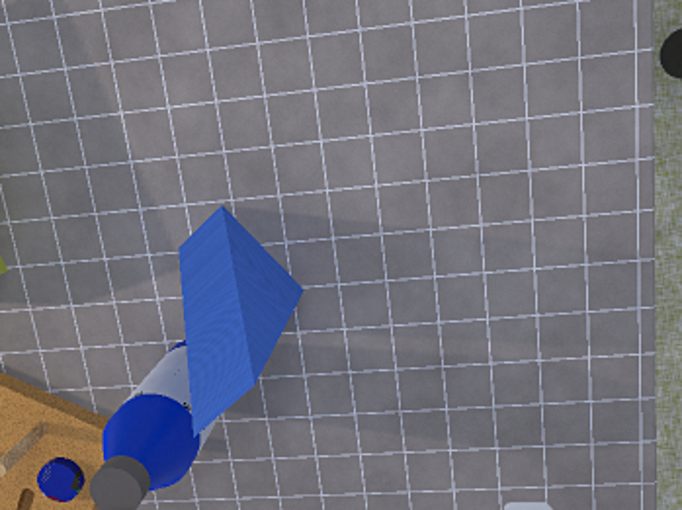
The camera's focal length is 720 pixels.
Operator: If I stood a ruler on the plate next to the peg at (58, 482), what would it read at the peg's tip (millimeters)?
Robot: 9
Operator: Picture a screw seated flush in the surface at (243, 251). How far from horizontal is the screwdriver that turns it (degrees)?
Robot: 0
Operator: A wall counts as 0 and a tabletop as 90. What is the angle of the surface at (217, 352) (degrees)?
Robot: 28
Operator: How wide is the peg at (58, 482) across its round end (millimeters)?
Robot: 34
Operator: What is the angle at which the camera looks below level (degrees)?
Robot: 73
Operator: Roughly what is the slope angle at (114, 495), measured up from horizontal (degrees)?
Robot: 0
